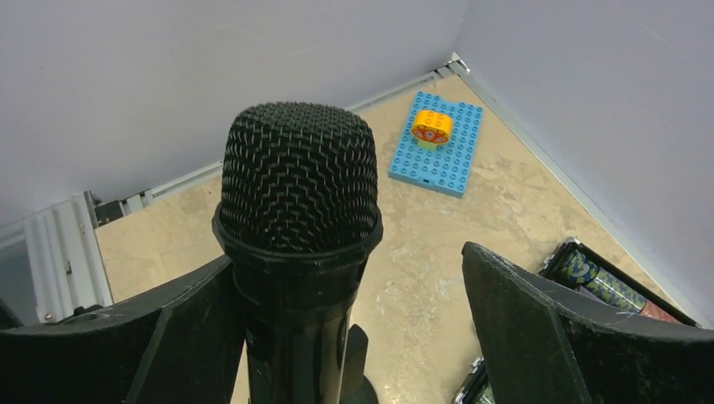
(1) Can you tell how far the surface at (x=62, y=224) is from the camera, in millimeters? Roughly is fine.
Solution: 558
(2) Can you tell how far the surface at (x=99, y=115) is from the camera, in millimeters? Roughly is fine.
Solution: 494
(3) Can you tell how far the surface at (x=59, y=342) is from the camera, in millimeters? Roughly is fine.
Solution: 55
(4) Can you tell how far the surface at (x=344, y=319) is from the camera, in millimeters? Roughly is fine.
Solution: 118
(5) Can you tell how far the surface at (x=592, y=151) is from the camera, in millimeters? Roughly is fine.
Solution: 578
